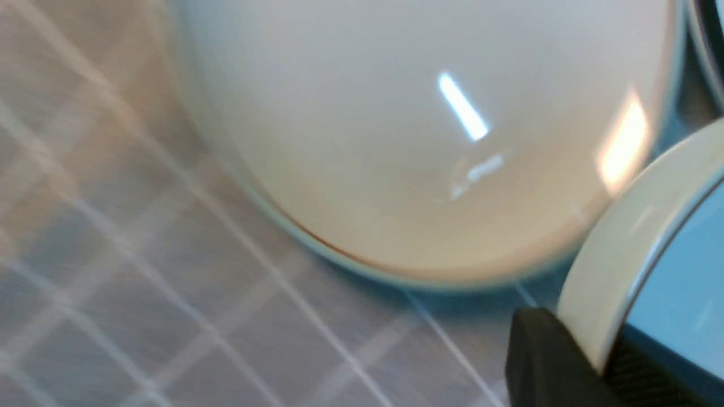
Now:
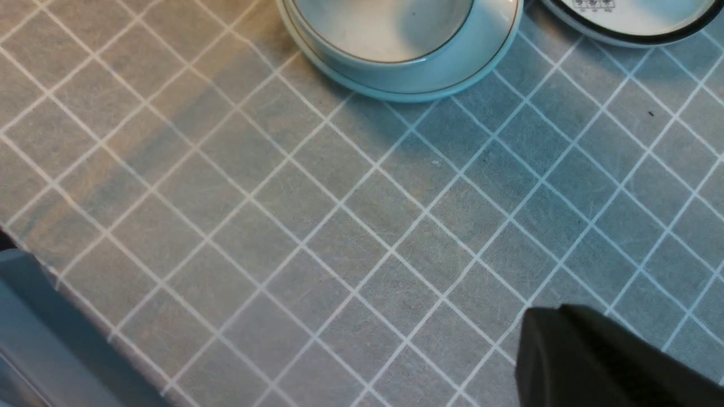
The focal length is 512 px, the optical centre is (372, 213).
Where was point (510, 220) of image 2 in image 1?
out of view
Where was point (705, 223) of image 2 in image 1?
out of view
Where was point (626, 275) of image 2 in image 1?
out of view
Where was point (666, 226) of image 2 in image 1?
out of view
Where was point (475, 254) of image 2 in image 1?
out of view
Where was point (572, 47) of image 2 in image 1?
out of view
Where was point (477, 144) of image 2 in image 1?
hidden
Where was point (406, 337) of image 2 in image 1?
out of view
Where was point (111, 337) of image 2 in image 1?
out of view
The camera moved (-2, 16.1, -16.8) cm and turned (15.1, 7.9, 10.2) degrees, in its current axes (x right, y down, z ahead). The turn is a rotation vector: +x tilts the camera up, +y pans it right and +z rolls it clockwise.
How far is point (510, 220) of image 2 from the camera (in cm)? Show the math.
Match in image 1: out of view, so can't triangulate
Estimated depth ≈ 37.6 cm
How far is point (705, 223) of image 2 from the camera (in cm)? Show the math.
Match in image 1: out of view, so can't triangulate
Estimated depth ≈ 39.9 cm
